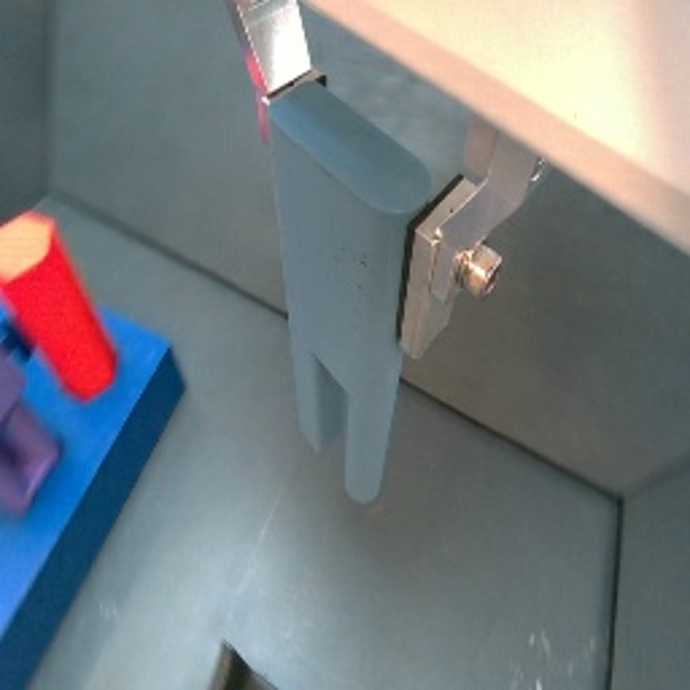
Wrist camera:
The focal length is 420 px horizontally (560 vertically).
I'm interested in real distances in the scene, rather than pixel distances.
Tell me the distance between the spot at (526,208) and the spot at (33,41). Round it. 52 cm
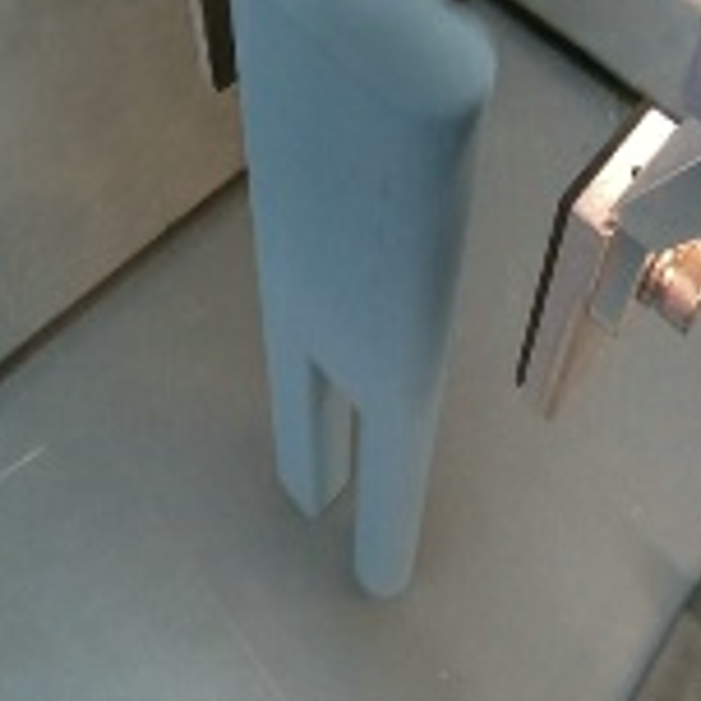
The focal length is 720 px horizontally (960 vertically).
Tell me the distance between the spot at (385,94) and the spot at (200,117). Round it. 20 cm
